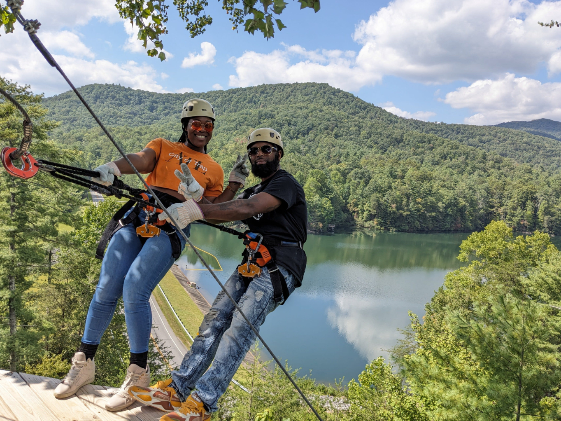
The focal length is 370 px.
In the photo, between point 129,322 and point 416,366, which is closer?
point 129,322

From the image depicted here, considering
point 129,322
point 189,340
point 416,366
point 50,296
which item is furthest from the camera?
point 189,340

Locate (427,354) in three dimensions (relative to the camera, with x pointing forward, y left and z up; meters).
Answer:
(14.58, -5.81, -5.69)

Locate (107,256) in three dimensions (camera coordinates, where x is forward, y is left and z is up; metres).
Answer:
(2.64, 1.25, -0.33)

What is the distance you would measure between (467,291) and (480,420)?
65.3ft

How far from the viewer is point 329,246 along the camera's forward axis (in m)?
48.0

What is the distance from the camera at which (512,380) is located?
7.29m

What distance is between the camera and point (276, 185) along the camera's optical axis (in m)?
2.62

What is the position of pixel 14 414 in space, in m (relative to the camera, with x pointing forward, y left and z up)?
(2.34, 1.71, -1.31)

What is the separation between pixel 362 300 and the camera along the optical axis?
1118 inches

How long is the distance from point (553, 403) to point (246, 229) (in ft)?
30.8

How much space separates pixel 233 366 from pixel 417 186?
78150 millimetres

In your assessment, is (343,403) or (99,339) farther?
(343,403)

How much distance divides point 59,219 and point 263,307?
12.9m

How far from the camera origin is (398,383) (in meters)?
15.6

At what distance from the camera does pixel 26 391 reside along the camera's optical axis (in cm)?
255

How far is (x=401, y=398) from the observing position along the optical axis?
14.3 meters

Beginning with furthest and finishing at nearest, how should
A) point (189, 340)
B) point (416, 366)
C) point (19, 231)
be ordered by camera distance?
point (189, 340), point (19, 231), point (416, 366)

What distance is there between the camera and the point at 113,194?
9.17 feet

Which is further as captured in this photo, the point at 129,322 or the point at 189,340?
the point at 189,340

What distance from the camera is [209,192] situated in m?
3.07

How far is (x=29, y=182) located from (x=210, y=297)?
19.3 m

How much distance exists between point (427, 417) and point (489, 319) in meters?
7.12
